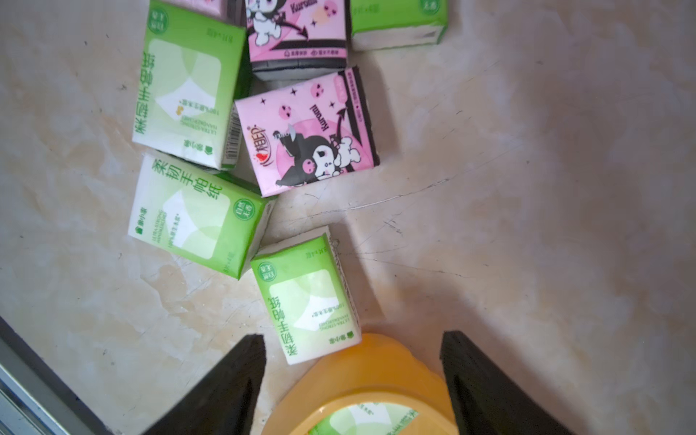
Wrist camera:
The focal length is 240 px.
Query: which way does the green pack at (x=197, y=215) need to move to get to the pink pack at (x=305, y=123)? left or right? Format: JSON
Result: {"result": "right"}
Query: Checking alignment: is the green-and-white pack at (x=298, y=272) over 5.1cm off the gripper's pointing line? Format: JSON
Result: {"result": false}
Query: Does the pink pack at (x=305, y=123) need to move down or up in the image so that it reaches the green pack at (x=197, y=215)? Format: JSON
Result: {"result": "down"}
